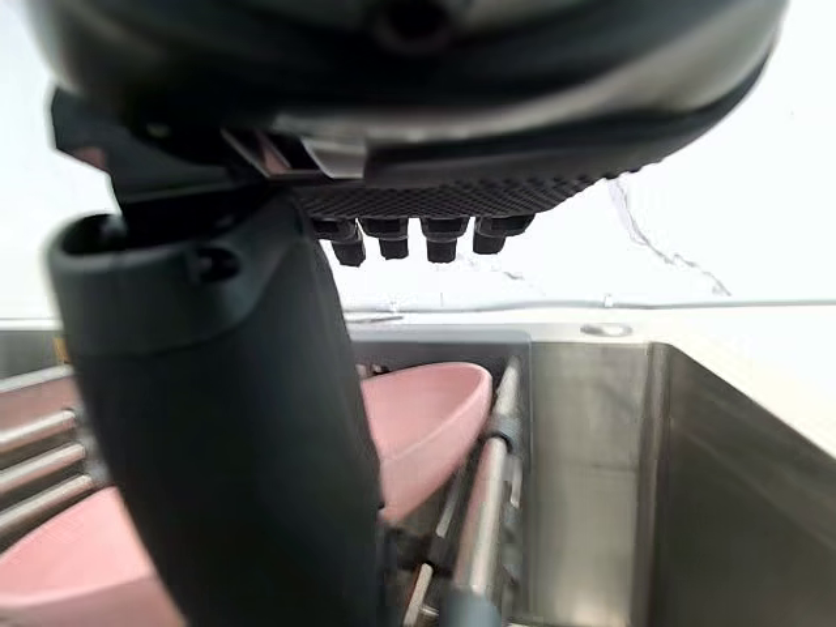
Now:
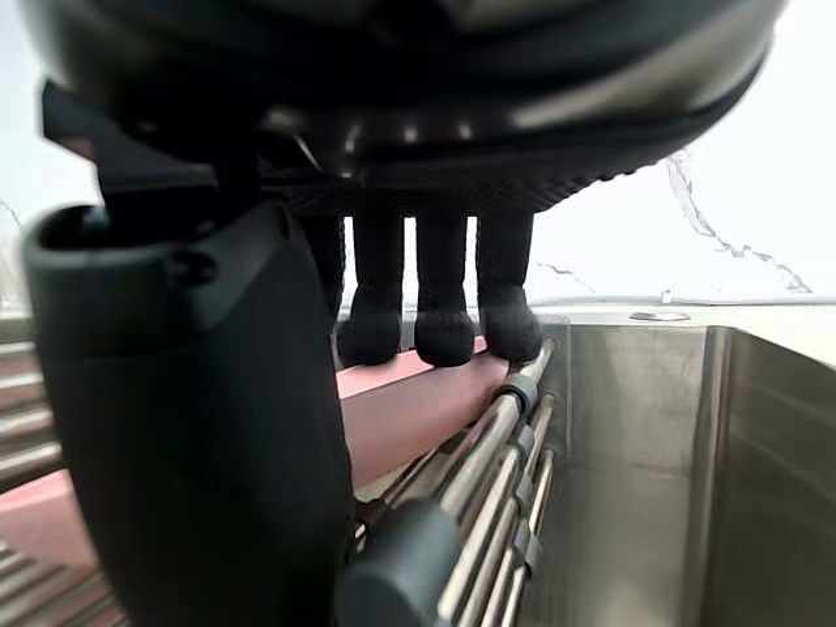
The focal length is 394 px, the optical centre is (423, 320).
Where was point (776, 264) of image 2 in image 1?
[701, 271]
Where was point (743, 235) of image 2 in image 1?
[673, 244]
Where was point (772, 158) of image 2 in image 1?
[698, 175]
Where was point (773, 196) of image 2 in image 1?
[699, 209]
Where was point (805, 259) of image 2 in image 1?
[725, 265]
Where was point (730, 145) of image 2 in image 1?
[662, 162]
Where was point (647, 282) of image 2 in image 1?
[592, 287]
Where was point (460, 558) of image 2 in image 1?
out of view
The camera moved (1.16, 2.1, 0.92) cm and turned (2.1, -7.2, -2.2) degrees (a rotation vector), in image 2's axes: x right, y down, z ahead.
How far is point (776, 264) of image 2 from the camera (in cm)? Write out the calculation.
In image 1: (701, 271)
Lens distortion: small
Corrected for the turn = (701, 271) rotated by (-2.1, 7.2, 2.2) degrees = (783, 294)
Disparity in y = 294 − 264 = 30 px
Pixels from centre = 294 − 320 = -26 px
Depth = (focal length × move down − pixels from centre × move ahead) ÷ disparity = (394 × 2.1 − (-26) × 0.92) ÷ 30 = (827.4 − (-23.92)) ÷ 30 = 851.32 ÷ 30 = 28.4 cm
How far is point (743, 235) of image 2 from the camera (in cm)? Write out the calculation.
In image 1: (673, 244)
Lens distortion: small
Corrected for the turn = (673, 244) rotated by (-2.1, 7.2, 2.2) degrees = (750, 264)
Disparity in y = 264 − 235 = 29 px
Pixels from centre = 264 − 320 = -56 px
Depth = (focal length × move down − pixels from centre × move ahead) ÷ disparity = (394 × 2.1 − (-56) × 0.92) ÷ 29 = (827.4 − (-51.52)) ÷ 29 = 878.92 ÷ 29 = 30.3 cm
